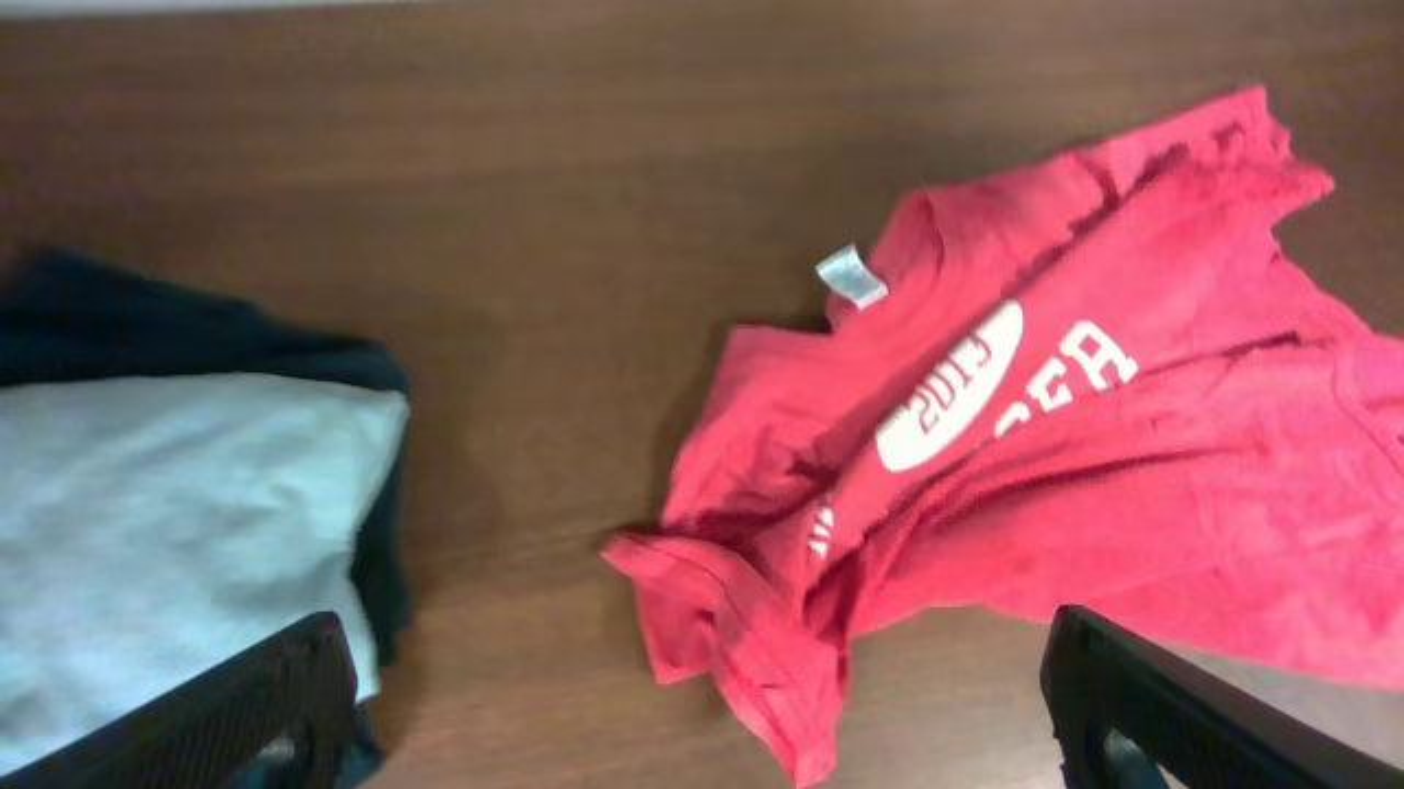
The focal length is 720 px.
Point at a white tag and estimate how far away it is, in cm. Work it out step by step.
Position in the image: (845, 275)
Edges: (832, 256), (871, 303)
Size in the image = sqrt((871 - 832)^2 + (303 - 256)^2) = 61 px
Physical size ≈ 4.0 cm
Depth = focal length * physical size / size in the image = 720 * 4.0 / 61 = 47.2 cm
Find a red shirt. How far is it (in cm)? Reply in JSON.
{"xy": [1089, 428], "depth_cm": 46.4}
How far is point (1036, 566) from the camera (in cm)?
43.3
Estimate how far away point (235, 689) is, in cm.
7.2
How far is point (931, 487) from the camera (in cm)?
43.7
